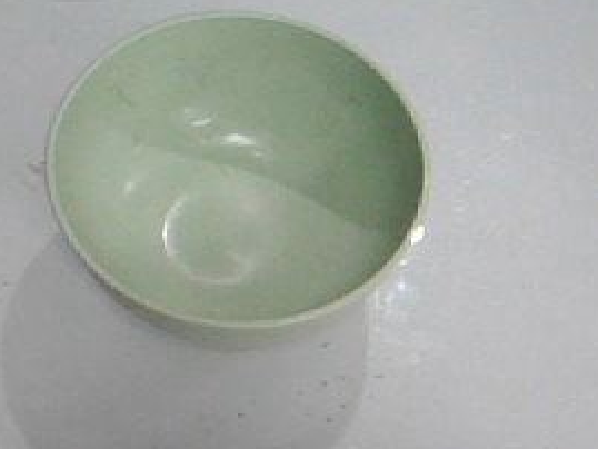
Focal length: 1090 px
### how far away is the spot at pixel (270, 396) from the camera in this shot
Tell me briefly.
39.7 centimeters from the camera.

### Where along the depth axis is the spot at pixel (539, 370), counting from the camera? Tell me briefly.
Depth: 41.5 centimeters.

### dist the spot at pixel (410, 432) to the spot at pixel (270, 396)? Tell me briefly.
I get 5.2 centimeters.

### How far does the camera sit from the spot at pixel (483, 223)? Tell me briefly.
About 44.6 centimeters.

